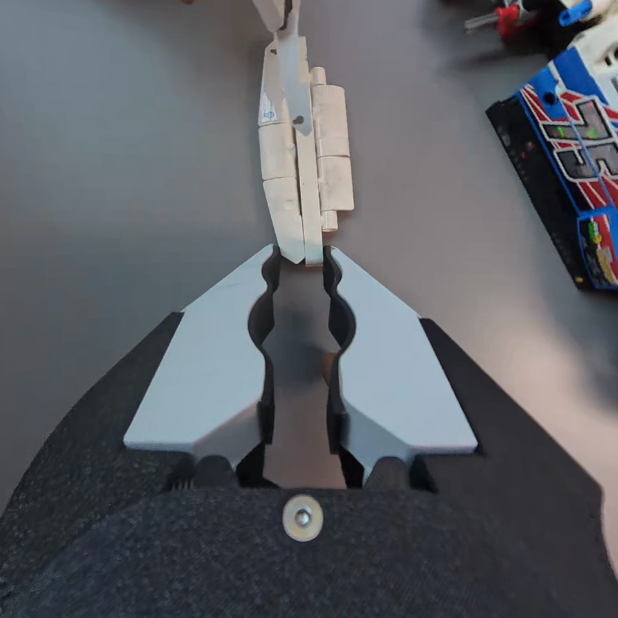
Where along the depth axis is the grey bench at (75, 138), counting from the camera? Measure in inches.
Roughly 5.7 inches.
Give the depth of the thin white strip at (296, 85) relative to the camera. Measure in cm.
Roughly 10.9 centimeters.
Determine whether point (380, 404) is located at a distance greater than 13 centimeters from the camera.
No.
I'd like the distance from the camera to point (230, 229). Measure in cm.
Roughly 15.1 centimeters.
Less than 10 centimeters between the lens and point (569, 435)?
No.
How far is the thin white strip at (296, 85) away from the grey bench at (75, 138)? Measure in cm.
Roughly 10.6 centimeters.
